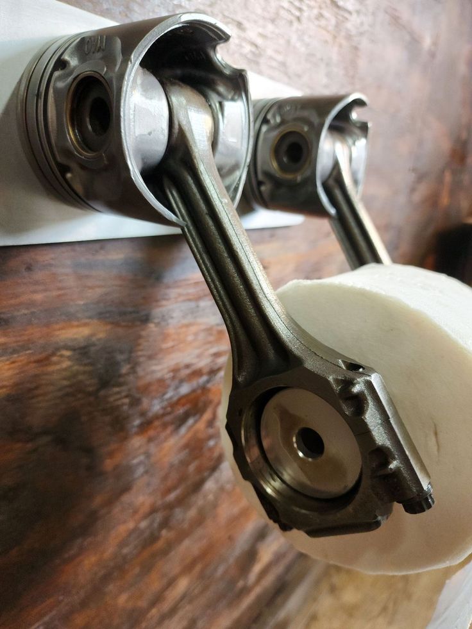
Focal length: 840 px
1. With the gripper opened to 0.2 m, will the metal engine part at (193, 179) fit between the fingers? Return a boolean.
true
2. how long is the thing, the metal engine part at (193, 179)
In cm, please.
23 cm
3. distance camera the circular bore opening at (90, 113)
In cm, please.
33 cm
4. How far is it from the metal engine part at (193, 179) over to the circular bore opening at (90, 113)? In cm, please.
5 cm
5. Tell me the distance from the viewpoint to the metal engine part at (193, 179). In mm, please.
347 mm
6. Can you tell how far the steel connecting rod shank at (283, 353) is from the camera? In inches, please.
13 in
